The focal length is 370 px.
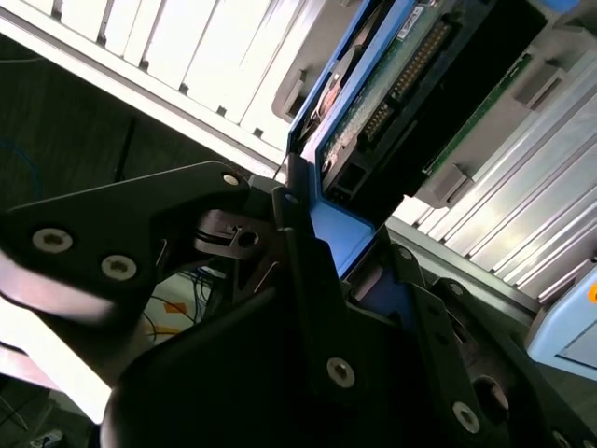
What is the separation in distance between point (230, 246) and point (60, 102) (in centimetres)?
138.6

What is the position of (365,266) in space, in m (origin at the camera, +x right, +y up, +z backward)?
(0.024, -0.016, -0.133)

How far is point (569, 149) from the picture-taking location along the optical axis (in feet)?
1.166

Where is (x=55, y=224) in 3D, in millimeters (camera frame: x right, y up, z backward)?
(-46, 0, -69)

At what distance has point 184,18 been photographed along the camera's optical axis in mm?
314

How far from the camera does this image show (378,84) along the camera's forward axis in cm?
12.6

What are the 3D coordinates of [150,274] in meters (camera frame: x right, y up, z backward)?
(-0.028, -0.010, -0.070)

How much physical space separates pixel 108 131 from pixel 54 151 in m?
0.234

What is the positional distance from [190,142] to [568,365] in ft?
3.727

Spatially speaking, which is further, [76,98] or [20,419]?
[20,419]

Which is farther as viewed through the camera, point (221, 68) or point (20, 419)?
point (20, 419)

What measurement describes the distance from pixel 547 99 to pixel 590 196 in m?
0.145

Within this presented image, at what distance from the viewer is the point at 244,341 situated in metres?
0.069

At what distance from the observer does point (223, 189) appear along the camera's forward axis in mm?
103

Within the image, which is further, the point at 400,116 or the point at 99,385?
the point at 400,116

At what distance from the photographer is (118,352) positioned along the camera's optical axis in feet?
0.213

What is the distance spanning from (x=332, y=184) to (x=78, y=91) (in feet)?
4.361

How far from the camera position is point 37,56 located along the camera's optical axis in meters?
1.130

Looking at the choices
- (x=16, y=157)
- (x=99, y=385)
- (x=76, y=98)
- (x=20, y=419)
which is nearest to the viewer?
(x=99, y=385)

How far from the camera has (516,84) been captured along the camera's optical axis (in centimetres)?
31.8

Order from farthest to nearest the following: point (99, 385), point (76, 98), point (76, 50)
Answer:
point (76, 98) > point (76, 50) > point (99, 385)

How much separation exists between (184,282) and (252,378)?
4.604 ft

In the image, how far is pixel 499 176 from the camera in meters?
0.374
